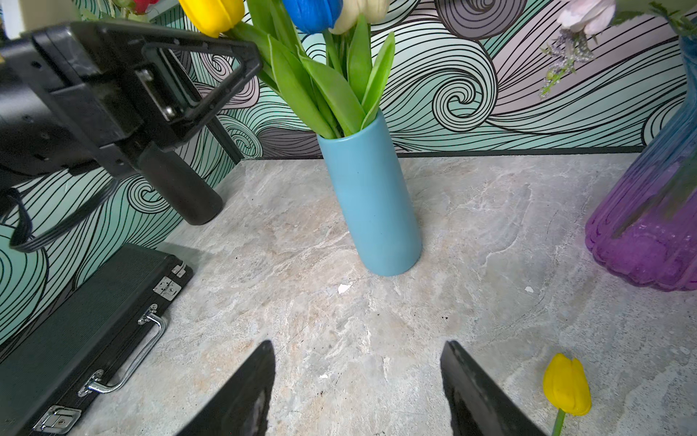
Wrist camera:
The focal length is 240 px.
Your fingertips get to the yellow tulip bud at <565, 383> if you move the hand 19.1 cm right, 14.0 cm down and 7.4 cm forward.
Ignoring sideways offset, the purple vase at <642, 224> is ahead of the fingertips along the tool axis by 15.3 cm.
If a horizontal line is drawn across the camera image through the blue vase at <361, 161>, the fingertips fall below it.
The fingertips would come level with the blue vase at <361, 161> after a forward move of 18.2 cm.
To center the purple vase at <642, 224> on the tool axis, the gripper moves 28.5 cm right and 2.8 cm down.
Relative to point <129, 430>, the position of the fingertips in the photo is higher.
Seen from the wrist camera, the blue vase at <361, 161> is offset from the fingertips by 0.5 cm right.
